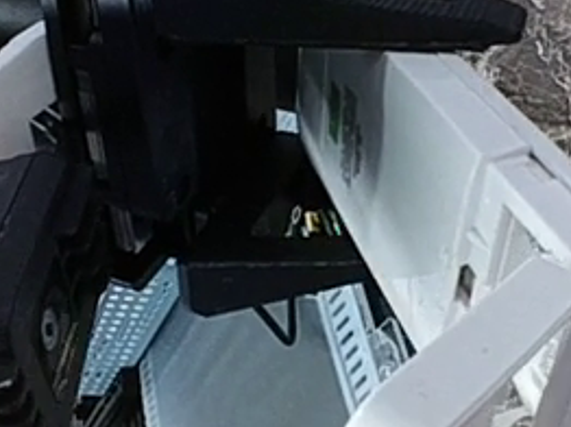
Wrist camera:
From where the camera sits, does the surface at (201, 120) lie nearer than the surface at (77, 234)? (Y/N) N
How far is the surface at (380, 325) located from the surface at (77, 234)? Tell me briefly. Just about 13.6 inches.
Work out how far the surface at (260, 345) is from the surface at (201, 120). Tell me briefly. Roughly 16.6 inches in a straight line.
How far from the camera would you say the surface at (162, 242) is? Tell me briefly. Maybe 7.9 inches.
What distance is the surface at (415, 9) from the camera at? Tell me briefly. 5.7 inches, roughly.
